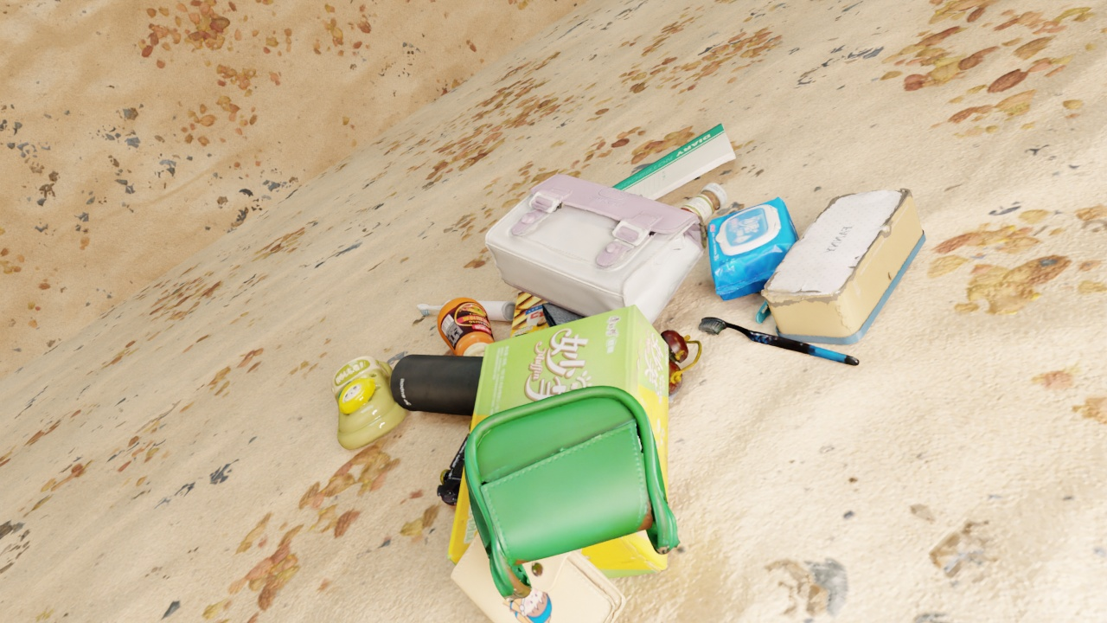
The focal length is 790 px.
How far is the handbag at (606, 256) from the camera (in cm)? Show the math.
Edge pixels: (497, 220), (685, 277)
Physical size ~ 21.3 cm
Size in the image = sqrt((685 - 497)**2 + (277 - 220)**2) = 196 px
Depth = focal length * physical size / size in the image = 790 * 21.3 / 196 = 85.9 cm
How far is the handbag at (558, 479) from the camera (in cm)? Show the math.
Edge pixels: (474, 514), (659, 459)
Physical size ~ 12.9 cm
Size in the image = sqrt((659 - 474)**2 + (514 - 459)**2) = 193 px
Depth = focal length * physical size / size in the image = 790 * 12.9 / 193 = 52.8 cm
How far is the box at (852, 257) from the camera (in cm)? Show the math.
Edge pixels: (900, 189), (797, 340)
Physical size ~ 16.9 cm
Size in the image = sqrt((900 - 797)**2 + (340 - 189)**2) = 183 px
Depth = focal length * physical size / size in the image = 790 * 16.9 / 183 = 73.0 cm
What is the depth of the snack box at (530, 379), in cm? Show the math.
Edge pixels: (614, 310), (614, 577)
Physical size ~ 21.9 cm
Size in the image = 577 - 310 = 267 px
Depth = focal length * physical size / size in the image = 790 * 21.9 / 267 = 64.8 cm
